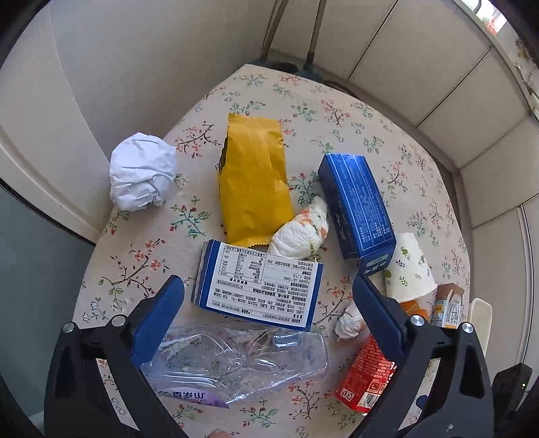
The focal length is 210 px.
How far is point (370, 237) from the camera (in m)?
0.187
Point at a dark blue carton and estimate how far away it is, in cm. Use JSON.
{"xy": [356, 207], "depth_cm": 19.2}
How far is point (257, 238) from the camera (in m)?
0.192
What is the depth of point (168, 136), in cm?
22.1
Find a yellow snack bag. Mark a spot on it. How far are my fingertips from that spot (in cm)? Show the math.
Where the fingertips would meet: at (269, 274), depth ≈ 13.1 cm
Yellow snack bag: at (253, 186), depth ≈ 18.5 cm
Forward = object depth - fingertip depth = 18.5 - 13.1 = 5.4 cm
Right of the fingertips ≈ -1.4 cm
Down from the fingertips ≈ -6.5 cm
Distance = √(forward² + right² + down²) = √(5.4² + (-1.4)² + (-6.5)²) = 8.6 cm
